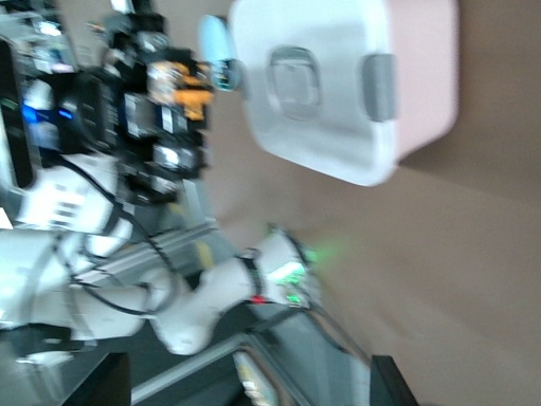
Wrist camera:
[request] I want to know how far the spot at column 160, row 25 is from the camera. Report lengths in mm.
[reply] 390 millimeters
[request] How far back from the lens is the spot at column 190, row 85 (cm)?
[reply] 36.4 centimeters
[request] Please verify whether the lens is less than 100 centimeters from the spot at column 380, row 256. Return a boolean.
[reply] true
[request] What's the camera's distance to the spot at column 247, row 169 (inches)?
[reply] 43.9 inches
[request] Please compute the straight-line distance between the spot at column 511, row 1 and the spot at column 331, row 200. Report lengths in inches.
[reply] 18.2 inches
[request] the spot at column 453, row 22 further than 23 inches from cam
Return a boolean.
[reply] false
